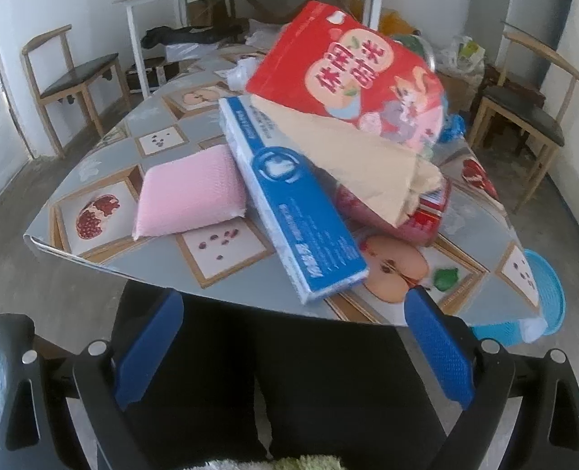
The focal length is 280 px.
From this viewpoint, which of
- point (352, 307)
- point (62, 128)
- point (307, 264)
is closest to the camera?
point (307, 264)

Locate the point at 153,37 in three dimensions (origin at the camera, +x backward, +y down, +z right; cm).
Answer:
(-100.7, -97.6, -70.0)

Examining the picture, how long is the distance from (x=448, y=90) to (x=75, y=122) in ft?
7.352

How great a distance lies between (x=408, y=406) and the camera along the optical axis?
179 millimetres

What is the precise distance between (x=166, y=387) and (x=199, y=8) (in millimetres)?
2019

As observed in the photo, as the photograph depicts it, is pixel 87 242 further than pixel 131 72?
No

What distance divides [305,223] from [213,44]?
1302 millimetres

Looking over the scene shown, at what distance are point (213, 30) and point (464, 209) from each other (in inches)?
53.27

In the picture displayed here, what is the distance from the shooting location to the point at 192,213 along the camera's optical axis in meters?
0.221

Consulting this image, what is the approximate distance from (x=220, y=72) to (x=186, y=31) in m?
0.922

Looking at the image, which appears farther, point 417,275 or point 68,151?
point 68,151

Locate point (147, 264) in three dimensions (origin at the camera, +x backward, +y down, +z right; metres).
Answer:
(-0.214, 0.027, -0.120)

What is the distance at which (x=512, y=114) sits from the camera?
0.722m

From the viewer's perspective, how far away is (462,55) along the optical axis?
137.8 centimetres

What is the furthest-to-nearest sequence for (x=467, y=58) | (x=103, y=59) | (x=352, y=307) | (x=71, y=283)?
(x=467, y=58) > (x=103, y=59) > (x=71, y=283) > (x=352, y=307)

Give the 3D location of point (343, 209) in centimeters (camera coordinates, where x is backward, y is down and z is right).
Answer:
(-22.8, -2.1, 4.5)

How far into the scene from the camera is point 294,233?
0.183 m

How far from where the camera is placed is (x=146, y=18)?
1.301m

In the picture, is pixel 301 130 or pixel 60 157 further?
pixel 60 157

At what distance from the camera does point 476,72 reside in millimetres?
1242

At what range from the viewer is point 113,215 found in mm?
245

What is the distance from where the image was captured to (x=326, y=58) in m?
0.223

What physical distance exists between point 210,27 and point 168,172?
1387 mm
